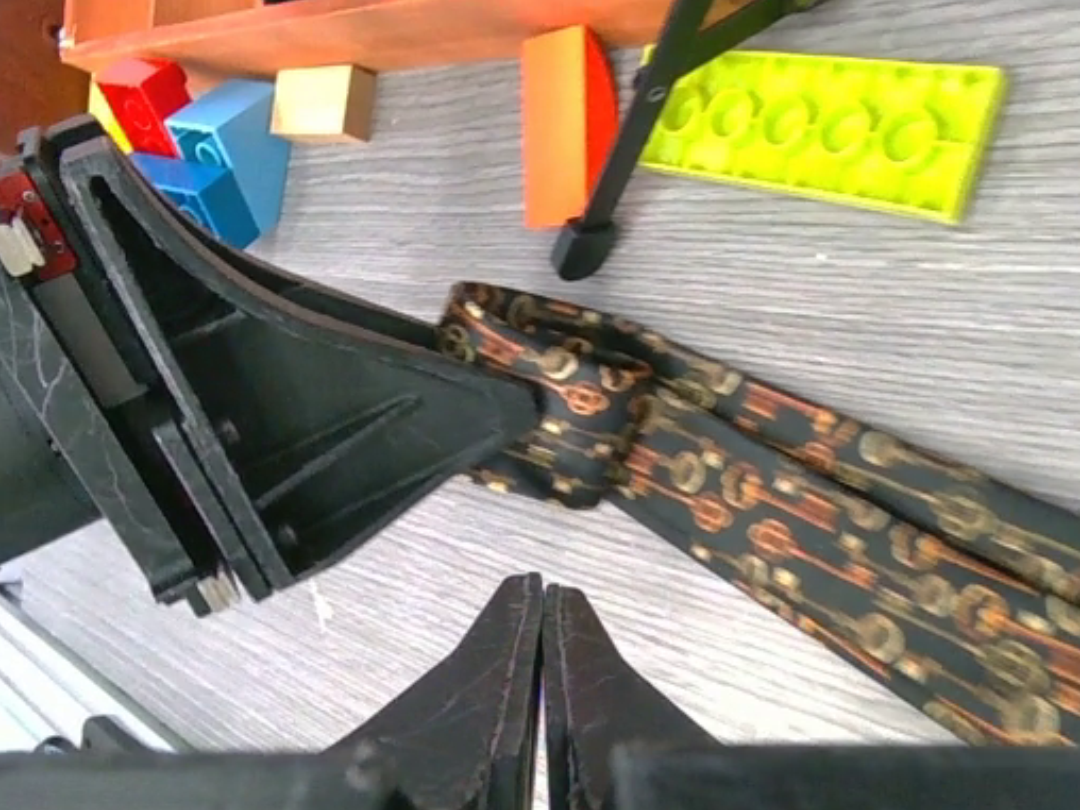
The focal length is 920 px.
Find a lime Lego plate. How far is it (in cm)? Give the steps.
Pixel: (834, 128)
Edge pixels: (811, 196), (835, 58)
Apparent size = sqrt((835 - 811)^2 + (196 - 58)^2) = 140 px
Actual size: about 3.3 cm
Depth = focal length * actual size / apparent size = 920 * 3.3 / 140 = 21.7 cm
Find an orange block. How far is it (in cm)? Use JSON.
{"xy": [566, 73], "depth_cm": 26.3}
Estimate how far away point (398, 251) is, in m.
0.34
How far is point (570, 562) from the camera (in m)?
0.29
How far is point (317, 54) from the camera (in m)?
0.33
